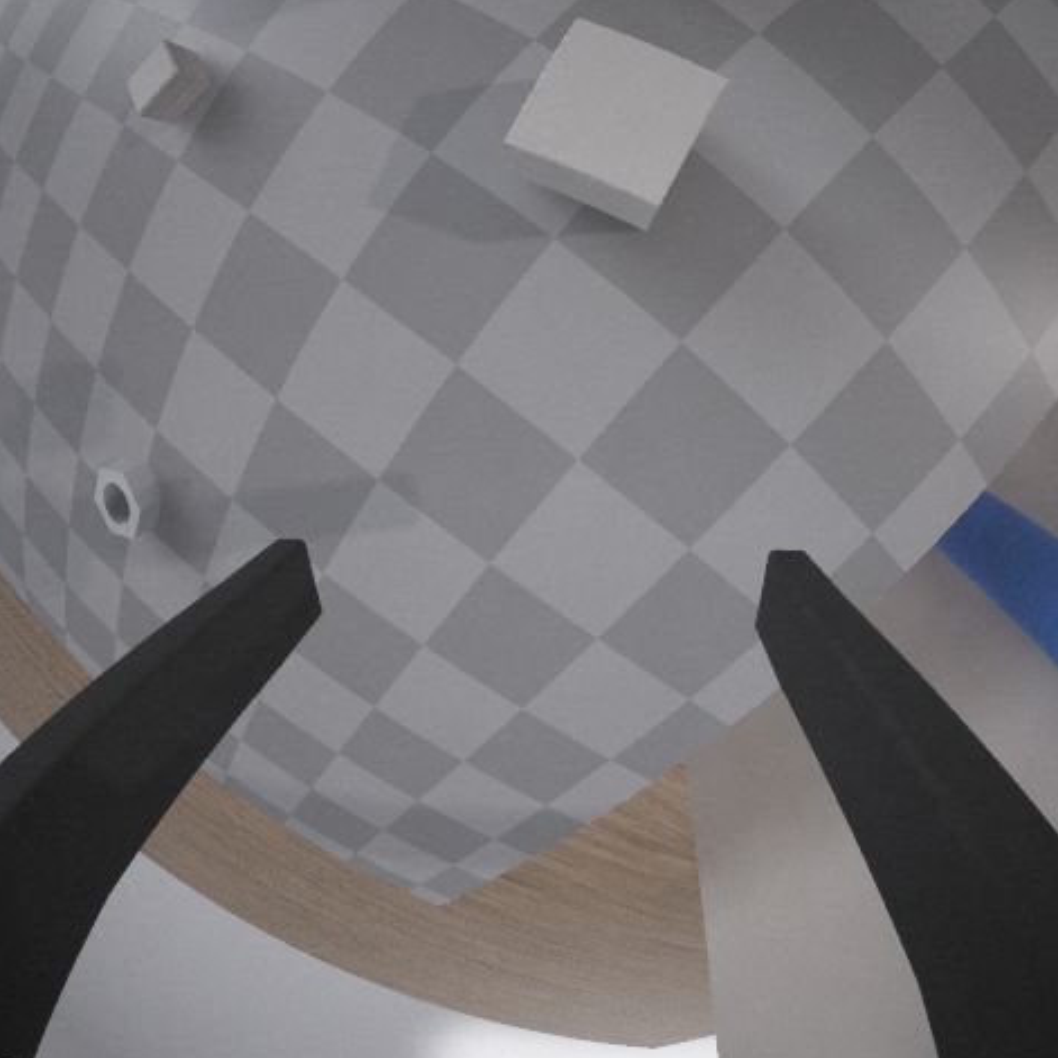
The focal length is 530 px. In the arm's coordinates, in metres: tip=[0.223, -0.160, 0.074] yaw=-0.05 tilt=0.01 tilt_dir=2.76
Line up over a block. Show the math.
Block: at (183, 97)
Where the gripper would land: (560, 465)
Gap right in the image ≈ -0.146 m
Gap up in the image ≈ 0.157 m
Image right, in the arm's axes = (cos(yaw), sin(yaw)) = (cos(-0.05), sin(-0.05)) = (0.999, -0.050)
Image up, in the arm's axes = (-sin(yaw), cos(yaw)) = (0.050, 0.999)
Move = gap right · image right + gap up · image up = -0.146 · (0.999, -0.050) + 0.157 · (0.050, 0.999) = (-0.138, 0.164) m
Target = tip + move = (0.223, -0.160) + (-0.138, 0.164) = (0.085, 0.004) m
Distance to move = √((-0.138)² + 0.164²) = 0.214 m
Already lined up (within 0.02 m)? 0.214 ≥ 0.02, so no
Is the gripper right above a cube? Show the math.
Cube: at (612, 122)
Where the gripper would land: (560, 465)
Gap right in the image ≈ 0.015 m
Gap up in the image ≈ 0.100 m
Image right, in the arm's axes = (cos(yaw), sin(yaw)) = (cos(-0.05), sin(-0.05)) = (0.999, -0.050)
Image up, in the arm's axes = (-sin(yaw), cos(yaw)) = (0.050, 0.999)
Move = gap right · image right + gap up · image up = 0.015 · (0.999, -0.050) + 0.100 · (0.050, 0.999) = (0.020, 0.099) m
Target = tip + move = (0.223, -0.160) + (0.020, 0.099) = (0.243, -0.061) m
Distance to move = √(0.020² + 0.099²) = 0.101 m
Lined up (within 0.02 m)? 0.101 ≥ 0.02, so no
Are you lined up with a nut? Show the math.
Nut: at (138, 493)
Where the gripper would land: (560, 465)
Gap right in the image ≈ -0.187 m
Gap up in the image ≈ -0.004 m
Image right, in the arm's axes = (cos(yaw), sin(yaw)) = (cos(-0.05), sin(-0.05)) = (0.999, -0.050)
Image up, in the arm's axes = (-sin(yaw), cos(yaw)) = (0.050, 0.999)
Move = gap right · image right + gap up · image up = -0.187 · (0.999, -0.050) + (-0.004) · (0.050, 0.999) = (-0.187, 0.005) m
Target = tip + move = (0.223, -0.160) + (-0.187, 0.005) = (0.036, -0.155) m
Distance to move = √((-0.187)² + 0.005²) = 0.187 m
Lined up (within 0.02 m)? 0.187 ≥ 0.02, so no
